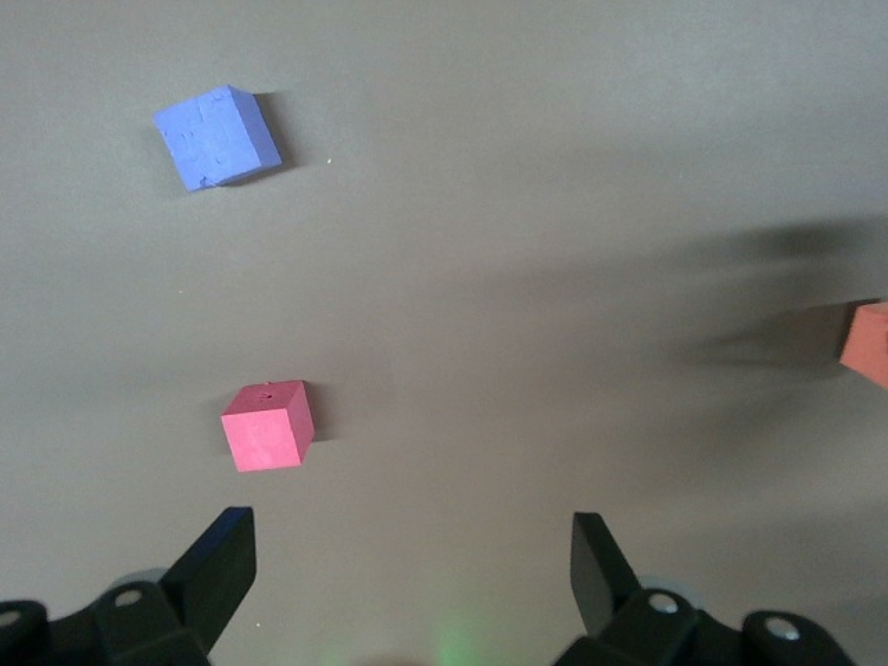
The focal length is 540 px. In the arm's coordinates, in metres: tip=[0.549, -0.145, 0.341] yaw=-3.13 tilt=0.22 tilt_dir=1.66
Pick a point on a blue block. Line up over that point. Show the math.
Blue block: at (217, 138)
Spot straight below the gripper: (429, 293)
Error right in the image ≈ -0.152 m
Error up in the image ≈ 0.135 m
Image right, in the arm's axes = (cos(yaw), sin(yaw)) = (cos(-3.13), sin(-3.13)) = (-1.000, -0.012)
Image up, in the arm's axes = (-sin(yaw), cos(yaw)) = (0.012, -1.000)
Move = error right × image right + error up × image up = -0.152 × (-1.000, -0.012) + 0.135 × (0.012, -1.000) = (0.154, -0.133) m
New position = tip + move = (0.549, -0.145) + (0.154, -0.133) = (0.703, -0.278) m
Distance to move = √(0.154² + (-0.133)²) = 0.203 m
Lined up before the move (within 0.02 m)? 0.203 ≥ 0.02, so no
